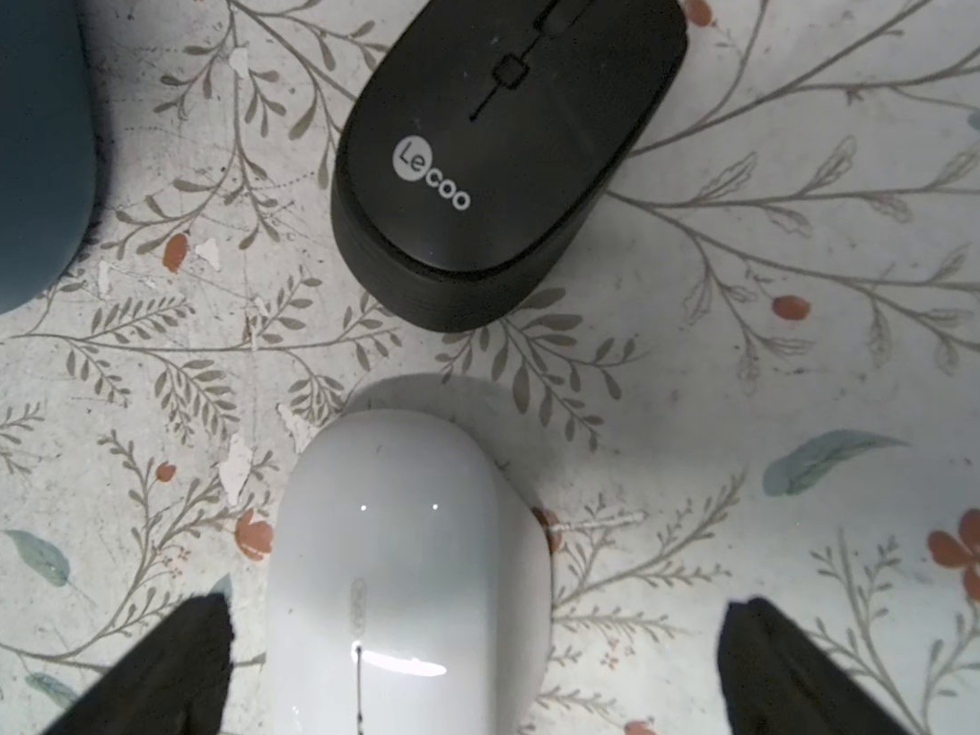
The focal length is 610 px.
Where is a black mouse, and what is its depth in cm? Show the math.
Pixel: (510, 100)
Opposite edges: (392, 47), (601, 188)
Span in the image = √((601 − 392)² + (188 − 47)²) = 252 px
Real span ≈ 5.6 cm
Depth = focal length × real span ÷ span in the image = 610 × 5.6 ÷ 252 = 13.6 cm
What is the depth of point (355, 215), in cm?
13.7
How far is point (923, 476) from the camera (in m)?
0.14
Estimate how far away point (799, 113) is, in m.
0.14
